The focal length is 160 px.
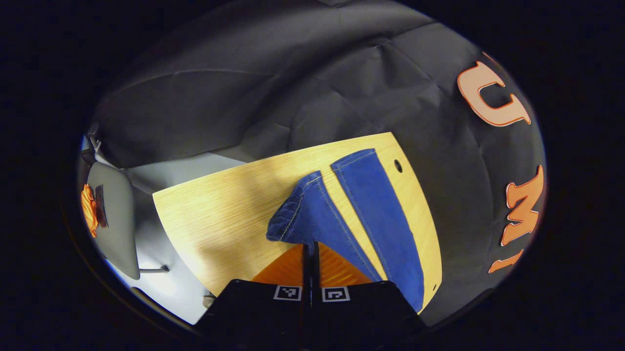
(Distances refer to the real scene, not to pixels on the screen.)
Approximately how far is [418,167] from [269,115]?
33.24 inches

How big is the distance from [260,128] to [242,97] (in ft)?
1.02

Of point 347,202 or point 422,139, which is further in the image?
point 422,139

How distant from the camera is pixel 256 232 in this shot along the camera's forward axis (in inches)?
7.78

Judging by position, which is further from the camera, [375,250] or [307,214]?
[375,250]

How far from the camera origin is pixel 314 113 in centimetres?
75.8

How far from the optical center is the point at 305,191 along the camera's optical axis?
0.27 metres

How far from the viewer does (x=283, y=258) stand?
10.6 cm

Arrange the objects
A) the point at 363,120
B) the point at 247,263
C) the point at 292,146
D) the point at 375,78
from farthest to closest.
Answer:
1. the point at 292,146
2. the point at 363,120
3. the point at 375,78
4. the point at 247,263

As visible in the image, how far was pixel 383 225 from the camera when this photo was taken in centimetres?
35.4

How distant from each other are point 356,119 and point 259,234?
758mm

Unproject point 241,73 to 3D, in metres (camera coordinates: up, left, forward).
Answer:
(0.425, 0.253, 0.393)

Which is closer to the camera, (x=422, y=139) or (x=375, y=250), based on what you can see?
(x=375, y=250)

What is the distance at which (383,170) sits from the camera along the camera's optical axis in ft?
1.49

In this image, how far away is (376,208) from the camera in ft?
1.20

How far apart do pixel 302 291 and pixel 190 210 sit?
7.15 inches

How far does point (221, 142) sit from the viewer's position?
0.79 meters

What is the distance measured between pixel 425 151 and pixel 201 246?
0.84m

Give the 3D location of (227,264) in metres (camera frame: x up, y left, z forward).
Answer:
(-0.130, 0.113, 0.154)

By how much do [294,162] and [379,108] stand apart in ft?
2.03

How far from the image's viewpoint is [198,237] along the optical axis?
14.9 centimetres

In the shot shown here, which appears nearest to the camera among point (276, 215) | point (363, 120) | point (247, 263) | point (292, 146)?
point (247, 263)

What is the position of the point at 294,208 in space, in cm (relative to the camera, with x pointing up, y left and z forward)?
(-5.5, 2.9, 24.3)
